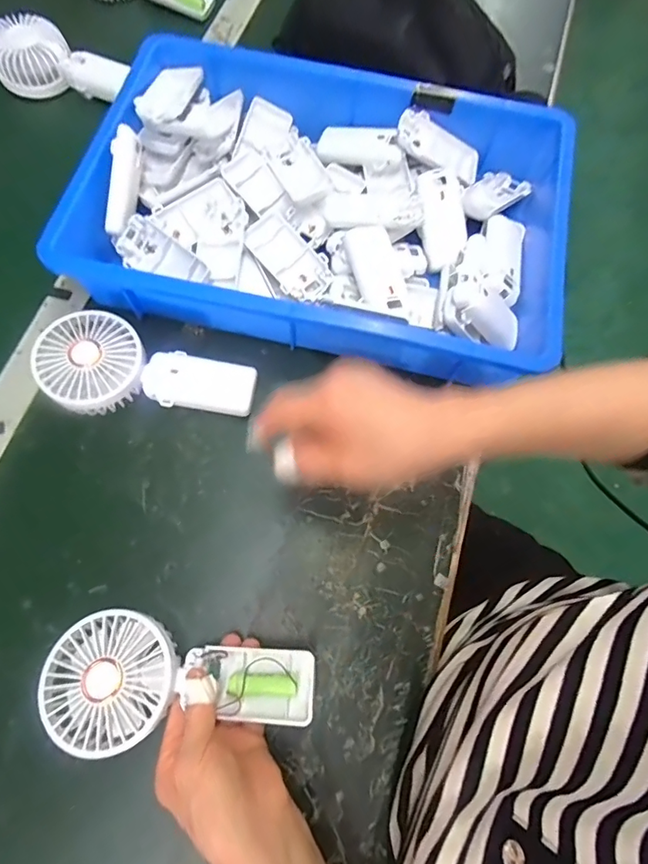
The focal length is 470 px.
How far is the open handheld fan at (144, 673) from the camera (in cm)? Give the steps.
Edge pixels: (37, 702), (314, 658)
Physical size: about 19.5 cm
Size in the image = sqrt((314 - 37)^2 + (702 - 658)^2) = 280 px
Depth = focal length * physical size / size in the image = 470 * 19.5 / 280 = 32.7 cm
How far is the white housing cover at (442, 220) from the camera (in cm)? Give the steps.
Edge pixels: (429, 170), (440, 271)
Physical size: about 10.1 cm
Size in the image = sqrt((440 - 429)^2 + (271 - 170)^2) = 102 px
Depth = focal length * physical size / size in the image = 470 * 10.1 / 102 = 46.5 cm
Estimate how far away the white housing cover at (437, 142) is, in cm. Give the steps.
Edge pixels: (399, 120), (475, 180)
Physical size: about 10.0 cm
Size in the image = sqrt((475 - 399)^2 + (180 - 120)^2) = 97 px
Depth = focal length * physical size / size in the image = 470 * 10.0 / 97 = 48.5 cm
